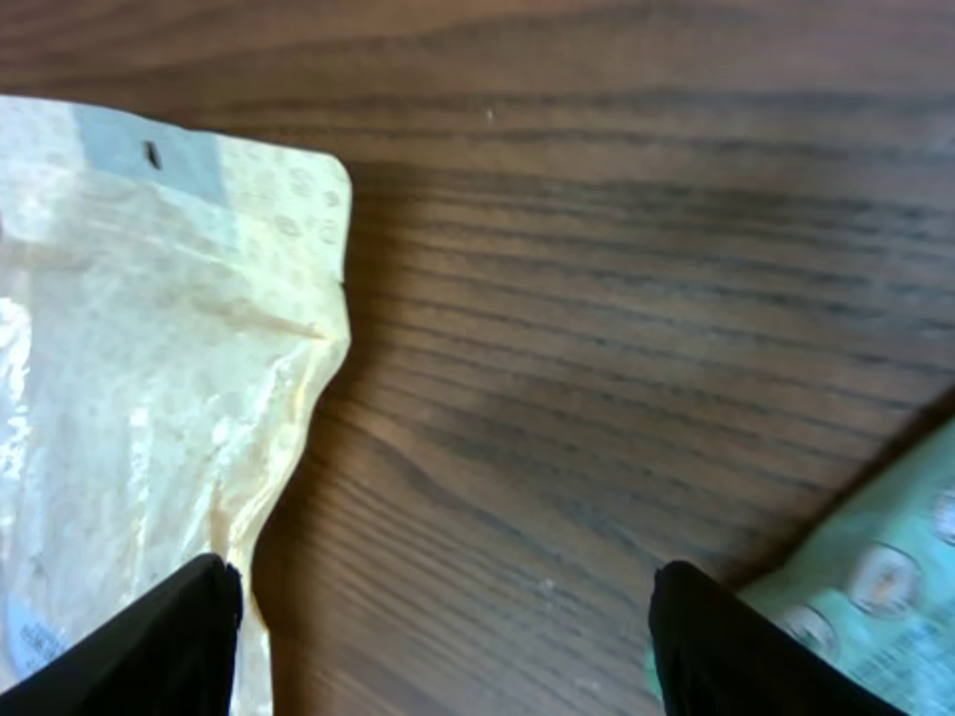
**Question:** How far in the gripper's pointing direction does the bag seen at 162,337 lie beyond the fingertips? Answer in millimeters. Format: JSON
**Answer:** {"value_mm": 90}

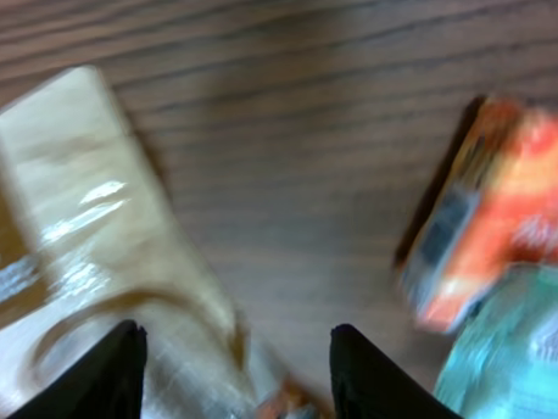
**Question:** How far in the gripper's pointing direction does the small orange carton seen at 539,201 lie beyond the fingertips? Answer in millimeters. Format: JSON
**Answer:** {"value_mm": 30}

